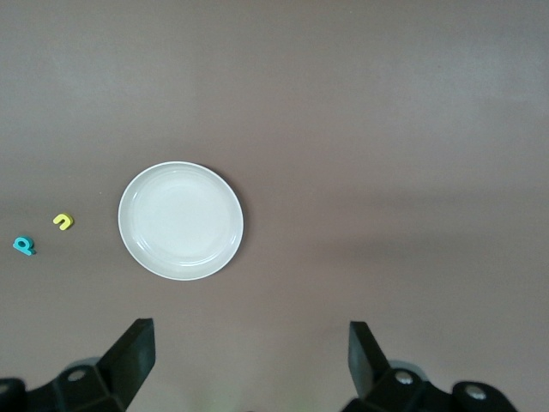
the beige plate width (real) = 0.200 meters.
